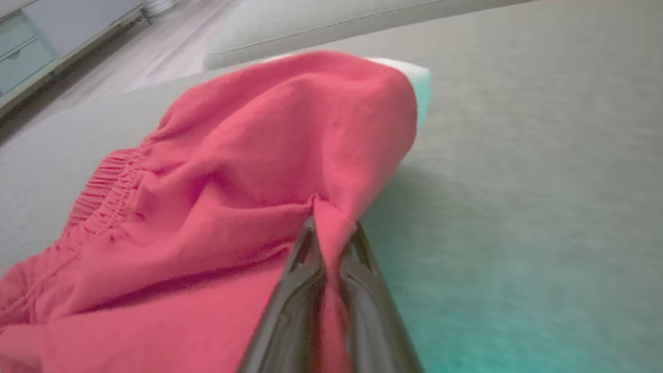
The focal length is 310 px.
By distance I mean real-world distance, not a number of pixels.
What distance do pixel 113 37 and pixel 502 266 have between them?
137.82 inches

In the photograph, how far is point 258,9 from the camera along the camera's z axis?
1.820ft

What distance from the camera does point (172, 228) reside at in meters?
0.128

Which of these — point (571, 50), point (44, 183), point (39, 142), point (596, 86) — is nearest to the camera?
point (596, 86)

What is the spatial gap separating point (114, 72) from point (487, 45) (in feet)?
7.675

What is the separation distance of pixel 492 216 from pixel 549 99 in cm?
7.9

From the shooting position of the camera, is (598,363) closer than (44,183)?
Yes

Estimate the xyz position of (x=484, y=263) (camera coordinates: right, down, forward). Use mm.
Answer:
(53, 27, 107)

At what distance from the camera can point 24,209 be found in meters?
0.230

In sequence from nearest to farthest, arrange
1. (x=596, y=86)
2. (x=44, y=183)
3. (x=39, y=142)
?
(x=596, y=86) → (x=44, y=183) → (x=39, y=142)

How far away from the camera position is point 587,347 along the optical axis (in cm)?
8.4

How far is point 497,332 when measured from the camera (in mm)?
93

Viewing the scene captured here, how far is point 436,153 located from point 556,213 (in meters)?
0.054

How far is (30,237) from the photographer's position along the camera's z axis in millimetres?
200

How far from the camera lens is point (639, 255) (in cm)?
9.6

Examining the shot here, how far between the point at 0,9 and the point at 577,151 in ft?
10.023

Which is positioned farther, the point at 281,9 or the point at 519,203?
the point at 281,9

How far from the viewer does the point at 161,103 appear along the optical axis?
0.300 m

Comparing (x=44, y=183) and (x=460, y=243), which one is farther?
(x=44, y=183)

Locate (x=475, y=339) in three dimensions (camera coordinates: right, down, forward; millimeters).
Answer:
(44, 47, 93)

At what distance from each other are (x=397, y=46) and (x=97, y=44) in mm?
3146

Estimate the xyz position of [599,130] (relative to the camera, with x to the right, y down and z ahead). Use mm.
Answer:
(115, -24, 133)

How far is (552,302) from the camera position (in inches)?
3.70
